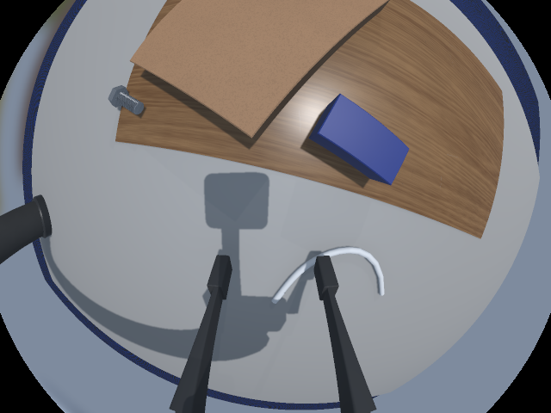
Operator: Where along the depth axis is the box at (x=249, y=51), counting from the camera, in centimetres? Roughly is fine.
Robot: Its depth is about 9 cm.
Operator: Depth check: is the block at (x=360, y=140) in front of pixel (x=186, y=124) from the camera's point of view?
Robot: Yes
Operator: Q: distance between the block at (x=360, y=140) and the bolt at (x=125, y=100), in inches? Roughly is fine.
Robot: About 7 in, straight-line.
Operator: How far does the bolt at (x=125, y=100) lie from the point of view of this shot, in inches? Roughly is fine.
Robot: 4 in, roughly.
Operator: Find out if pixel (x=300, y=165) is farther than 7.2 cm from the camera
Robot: Yes
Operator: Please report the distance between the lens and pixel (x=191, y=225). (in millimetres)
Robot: Somewhere near 150 mm.
